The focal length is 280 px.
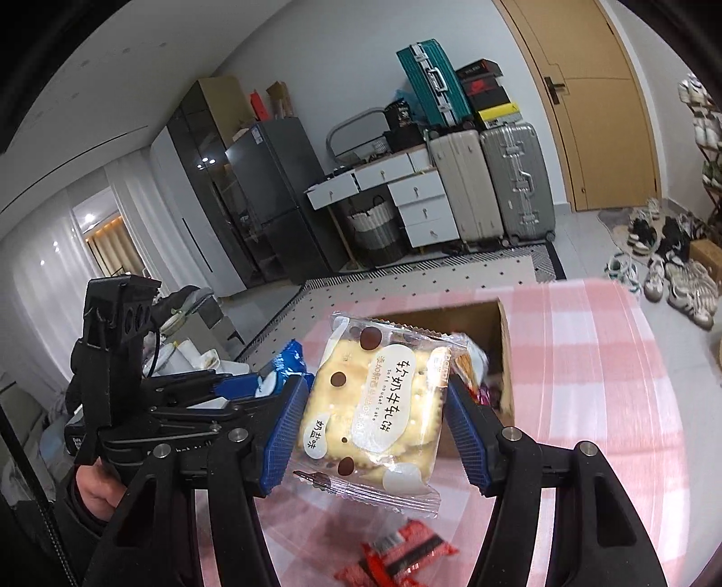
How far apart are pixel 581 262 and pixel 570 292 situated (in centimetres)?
108.7

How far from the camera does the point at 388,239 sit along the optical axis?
6.417ft

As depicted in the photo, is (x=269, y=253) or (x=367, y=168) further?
(x=269, y=253)

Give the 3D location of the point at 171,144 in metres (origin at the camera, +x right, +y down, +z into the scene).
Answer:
(-2.209, -1.827, 1.976)

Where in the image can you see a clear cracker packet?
(374, 406)

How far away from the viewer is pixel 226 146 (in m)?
1.795

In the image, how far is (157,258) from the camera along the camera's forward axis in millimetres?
2553

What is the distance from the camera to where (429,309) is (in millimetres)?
339

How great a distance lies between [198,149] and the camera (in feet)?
6.340

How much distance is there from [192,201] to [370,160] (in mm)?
2065

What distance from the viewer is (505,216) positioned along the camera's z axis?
1.486 metres

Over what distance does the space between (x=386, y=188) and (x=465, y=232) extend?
0.660m

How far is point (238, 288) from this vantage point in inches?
115.93

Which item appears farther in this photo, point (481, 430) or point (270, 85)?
point (270, 85)

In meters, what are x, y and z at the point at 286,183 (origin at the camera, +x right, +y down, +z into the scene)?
(-0.656, -0.965, 1.834)

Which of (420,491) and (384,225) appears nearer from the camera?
(420,491)

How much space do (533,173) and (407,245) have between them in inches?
42.25

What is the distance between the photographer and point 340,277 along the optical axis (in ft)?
7.150
